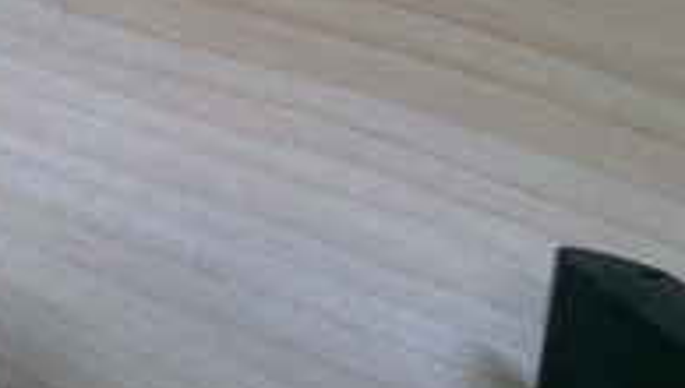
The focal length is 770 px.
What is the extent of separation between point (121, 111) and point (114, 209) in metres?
0.019

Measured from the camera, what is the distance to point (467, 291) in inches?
4.62

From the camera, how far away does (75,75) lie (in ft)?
0.421

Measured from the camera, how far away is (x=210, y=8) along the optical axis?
0.464 feet

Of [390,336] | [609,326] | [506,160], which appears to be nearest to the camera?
[609,326]

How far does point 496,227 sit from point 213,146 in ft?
0.151

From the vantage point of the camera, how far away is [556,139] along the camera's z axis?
0.136m

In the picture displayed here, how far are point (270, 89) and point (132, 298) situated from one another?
0.147 feet

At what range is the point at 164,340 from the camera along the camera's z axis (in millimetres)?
105

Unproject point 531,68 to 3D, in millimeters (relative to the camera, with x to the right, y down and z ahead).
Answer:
(32, -22, 144)

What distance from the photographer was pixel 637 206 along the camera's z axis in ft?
0.429

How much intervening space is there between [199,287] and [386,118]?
0.044 metres

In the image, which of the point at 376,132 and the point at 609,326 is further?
the point at 376,132

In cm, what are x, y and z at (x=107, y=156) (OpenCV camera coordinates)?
(-3.8, -0.6, 12.0)

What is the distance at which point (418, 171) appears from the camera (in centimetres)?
12.8

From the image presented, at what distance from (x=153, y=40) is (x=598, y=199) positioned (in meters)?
0.079

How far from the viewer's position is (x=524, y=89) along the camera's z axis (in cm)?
14.1

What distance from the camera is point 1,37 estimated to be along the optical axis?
0.130 metres

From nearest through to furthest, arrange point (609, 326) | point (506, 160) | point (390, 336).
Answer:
point (609, 326), point (390, 336), point (506, 160)

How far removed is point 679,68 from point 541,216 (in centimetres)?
4.4

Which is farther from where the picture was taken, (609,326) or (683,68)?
(683,68)

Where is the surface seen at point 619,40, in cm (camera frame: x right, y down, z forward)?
(4.8, -2.7, 15.1)

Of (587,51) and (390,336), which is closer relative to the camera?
(390,336)
